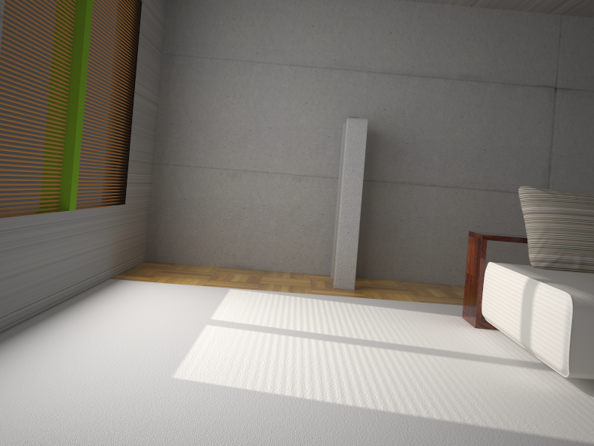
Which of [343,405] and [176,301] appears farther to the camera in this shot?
[176,301]

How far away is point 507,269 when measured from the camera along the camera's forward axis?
4556mm

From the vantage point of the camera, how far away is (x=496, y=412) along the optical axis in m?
3.12

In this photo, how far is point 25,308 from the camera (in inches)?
165

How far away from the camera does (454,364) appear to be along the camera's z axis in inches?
155

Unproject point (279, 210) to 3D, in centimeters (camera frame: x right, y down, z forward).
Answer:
(-20, -14, 743)

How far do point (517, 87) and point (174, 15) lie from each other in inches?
155

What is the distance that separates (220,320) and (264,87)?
347cm

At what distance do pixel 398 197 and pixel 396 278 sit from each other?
0.91 m

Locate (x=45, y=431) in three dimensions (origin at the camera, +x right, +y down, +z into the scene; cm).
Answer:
(-93, 77, 254)

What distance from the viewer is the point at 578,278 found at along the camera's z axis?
4.33m

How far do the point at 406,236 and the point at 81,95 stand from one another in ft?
13.1

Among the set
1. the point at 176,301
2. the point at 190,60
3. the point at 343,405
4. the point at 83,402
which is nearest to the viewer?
the point at 83,402

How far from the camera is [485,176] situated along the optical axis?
7400mm

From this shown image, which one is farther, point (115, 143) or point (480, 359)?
point (115, 143)

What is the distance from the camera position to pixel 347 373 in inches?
141

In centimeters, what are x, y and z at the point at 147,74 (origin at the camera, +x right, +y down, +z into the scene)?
(-152, -151, 671)

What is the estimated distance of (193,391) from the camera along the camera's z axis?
10.2 feet

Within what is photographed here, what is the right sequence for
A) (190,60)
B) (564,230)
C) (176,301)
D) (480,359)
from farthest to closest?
(190,60) → (176,301) → (564,230) → (480,359)

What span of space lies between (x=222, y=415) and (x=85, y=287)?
291 centimetres

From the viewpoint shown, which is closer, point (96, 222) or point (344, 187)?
point (96, 222)

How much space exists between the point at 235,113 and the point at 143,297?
2782mm

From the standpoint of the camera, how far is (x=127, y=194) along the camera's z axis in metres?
6.41
